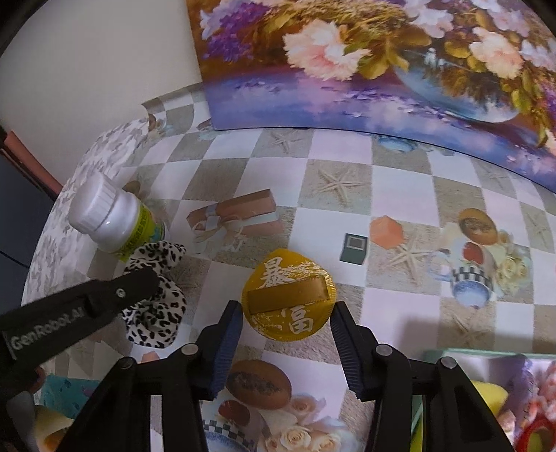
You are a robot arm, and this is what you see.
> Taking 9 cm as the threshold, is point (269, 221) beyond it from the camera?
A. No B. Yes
B.
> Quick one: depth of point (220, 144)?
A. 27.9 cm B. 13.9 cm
A.
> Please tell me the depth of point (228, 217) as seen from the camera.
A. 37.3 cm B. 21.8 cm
B.
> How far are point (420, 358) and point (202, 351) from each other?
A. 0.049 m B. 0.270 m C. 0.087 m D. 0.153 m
D.
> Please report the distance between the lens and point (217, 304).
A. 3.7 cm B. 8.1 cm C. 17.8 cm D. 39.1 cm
C.
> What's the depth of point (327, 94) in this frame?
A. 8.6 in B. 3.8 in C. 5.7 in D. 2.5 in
A.
